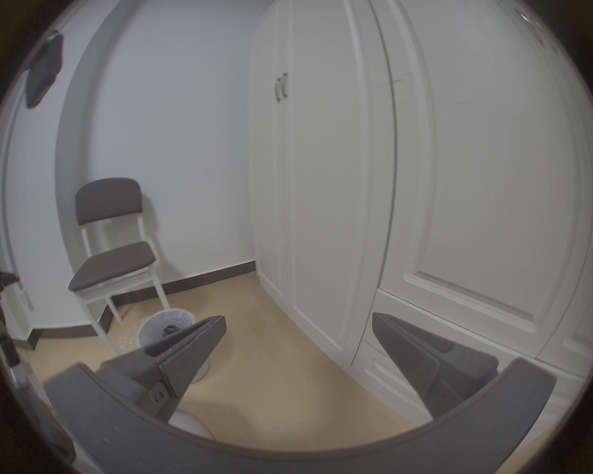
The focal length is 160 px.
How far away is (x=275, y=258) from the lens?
0.761 m

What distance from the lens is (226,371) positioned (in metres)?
0.496

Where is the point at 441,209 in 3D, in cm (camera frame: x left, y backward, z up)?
(-24.2, -20.8, 4.8)

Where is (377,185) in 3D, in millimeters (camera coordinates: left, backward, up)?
(-166, -298, 106)

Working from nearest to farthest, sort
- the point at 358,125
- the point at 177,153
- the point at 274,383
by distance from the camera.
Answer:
the point at 358,125
the point at 274,383
the point at 177,153

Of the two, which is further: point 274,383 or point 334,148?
point 274,383

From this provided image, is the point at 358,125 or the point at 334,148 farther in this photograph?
the point at 334,148

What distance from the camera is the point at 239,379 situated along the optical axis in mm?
471

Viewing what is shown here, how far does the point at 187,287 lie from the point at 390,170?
1.296 meters

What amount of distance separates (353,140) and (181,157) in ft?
3.235

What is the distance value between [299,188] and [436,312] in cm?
49.0

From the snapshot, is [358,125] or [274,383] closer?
[358,125]

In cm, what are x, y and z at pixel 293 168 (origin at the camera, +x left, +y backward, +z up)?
(0.9, -51.2, 23.3)

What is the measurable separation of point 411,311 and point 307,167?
46.2 cm

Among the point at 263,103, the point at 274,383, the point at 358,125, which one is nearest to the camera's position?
the point at 358,125

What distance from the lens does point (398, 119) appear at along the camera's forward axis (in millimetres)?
223

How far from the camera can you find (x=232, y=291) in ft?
3.347

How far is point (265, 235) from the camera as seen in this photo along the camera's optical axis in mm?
808

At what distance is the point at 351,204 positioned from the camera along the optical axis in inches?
14.25

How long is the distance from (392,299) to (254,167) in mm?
811

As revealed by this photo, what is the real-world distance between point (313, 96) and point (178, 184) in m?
0.896

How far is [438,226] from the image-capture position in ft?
0.715

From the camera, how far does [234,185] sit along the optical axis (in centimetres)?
103.3
